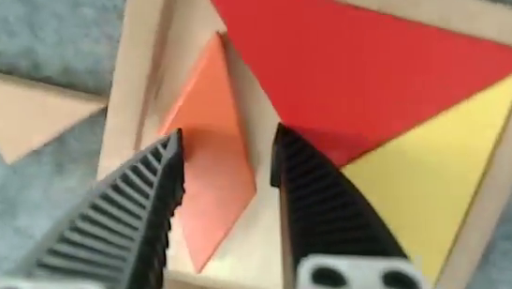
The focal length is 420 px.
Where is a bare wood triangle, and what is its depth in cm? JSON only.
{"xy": [18, 110], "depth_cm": 12.5}
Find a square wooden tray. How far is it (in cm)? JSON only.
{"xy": [126, 90], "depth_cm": 12.7}
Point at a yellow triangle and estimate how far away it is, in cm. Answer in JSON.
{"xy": [425, 185], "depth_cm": 13.2}
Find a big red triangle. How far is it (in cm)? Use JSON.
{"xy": [340, 66], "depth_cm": 12.2}
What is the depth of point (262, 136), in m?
0.13
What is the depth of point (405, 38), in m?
0.12
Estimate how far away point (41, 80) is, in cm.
13.1
